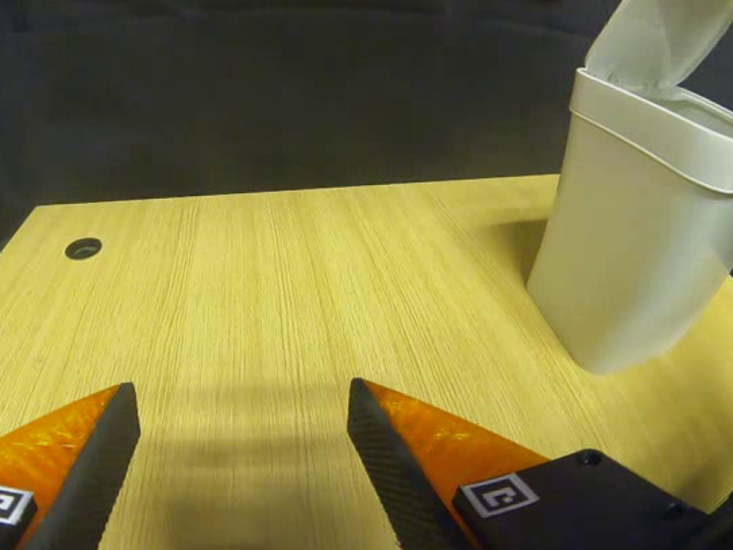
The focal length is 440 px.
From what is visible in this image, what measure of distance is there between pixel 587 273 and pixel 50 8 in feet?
2.200

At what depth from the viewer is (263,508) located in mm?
264

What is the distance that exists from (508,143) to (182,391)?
56.9cm

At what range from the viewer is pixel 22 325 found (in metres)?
0.353

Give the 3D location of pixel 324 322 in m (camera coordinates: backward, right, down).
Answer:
(-0.421, -0.039, 0.053)

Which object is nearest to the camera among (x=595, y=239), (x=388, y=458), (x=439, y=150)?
(x=388, y=458)

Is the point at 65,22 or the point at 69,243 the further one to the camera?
the point at 69,243

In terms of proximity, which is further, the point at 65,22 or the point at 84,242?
the point at 84,242

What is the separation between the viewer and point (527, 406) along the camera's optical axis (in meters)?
0.357

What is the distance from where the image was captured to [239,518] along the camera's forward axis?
254mm

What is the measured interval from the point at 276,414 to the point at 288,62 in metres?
0.424

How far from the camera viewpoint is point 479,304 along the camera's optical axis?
1.499 ft

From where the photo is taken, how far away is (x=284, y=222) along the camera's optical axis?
0.537 metres

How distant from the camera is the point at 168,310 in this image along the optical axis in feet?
1.342

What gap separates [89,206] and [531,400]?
2.025ft

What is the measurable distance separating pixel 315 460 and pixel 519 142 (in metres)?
0.559

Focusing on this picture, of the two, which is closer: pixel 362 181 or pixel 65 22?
pixel 65 22

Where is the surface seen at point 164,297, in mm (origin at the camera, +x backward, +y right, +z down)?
(-421, -211, 33)

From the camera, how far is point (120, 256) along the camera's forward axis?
457 mm

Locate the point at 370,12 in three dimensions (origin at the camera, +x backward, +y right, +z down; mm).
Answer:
(-422, 26, -339)

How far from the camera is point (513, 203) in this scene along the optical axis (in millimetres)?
608

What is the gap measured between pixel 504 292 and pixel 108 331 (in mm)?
424

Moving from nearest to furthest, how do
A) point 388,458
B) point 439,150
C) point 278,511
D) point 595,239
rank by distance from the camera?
1. point 388,458
2. point 278,511
3. point 595,239
4. point 439,150
